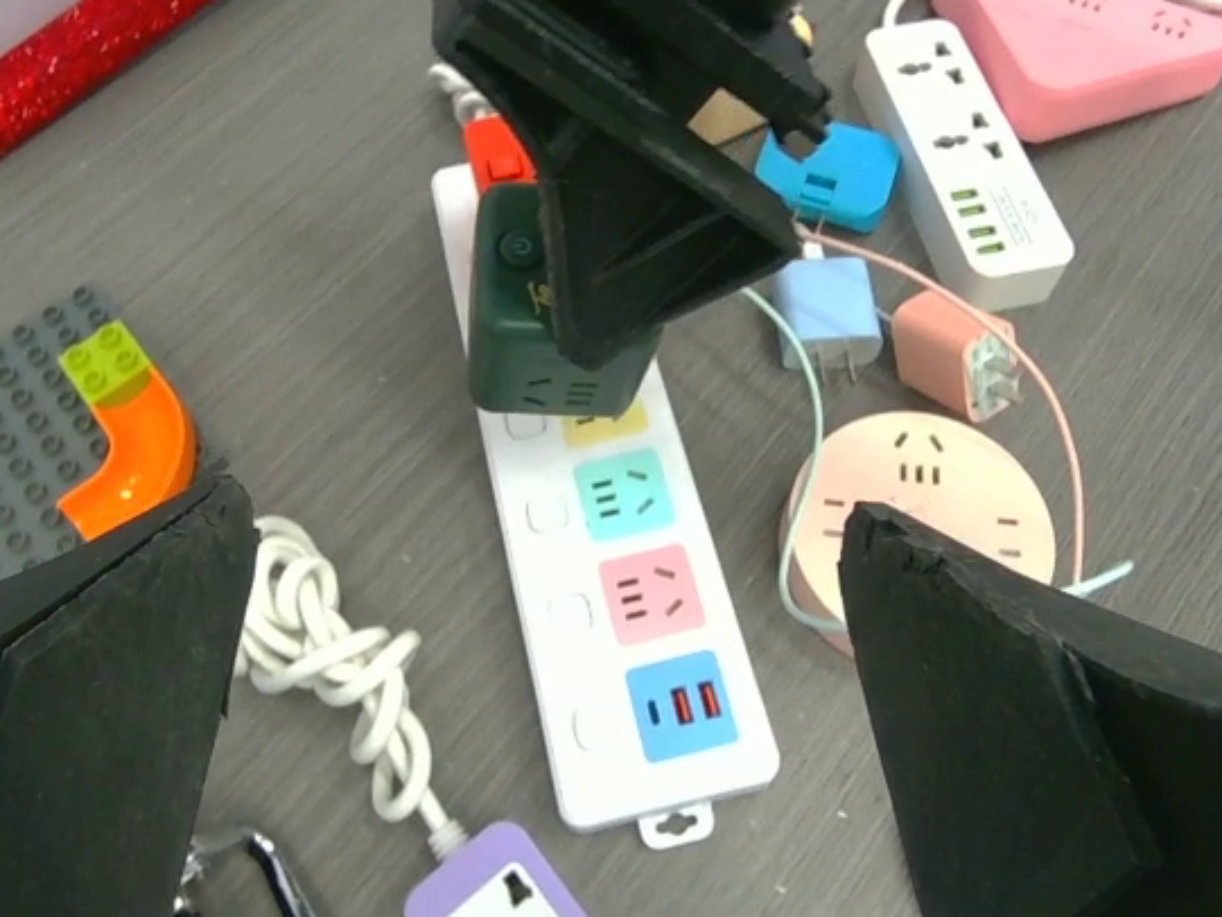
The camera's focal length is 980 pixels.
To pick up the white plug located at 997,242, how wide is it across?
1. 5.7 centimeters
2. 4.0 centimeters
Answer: 1
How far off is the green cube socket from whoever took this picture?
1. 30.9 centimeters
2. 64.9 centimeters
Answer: 1
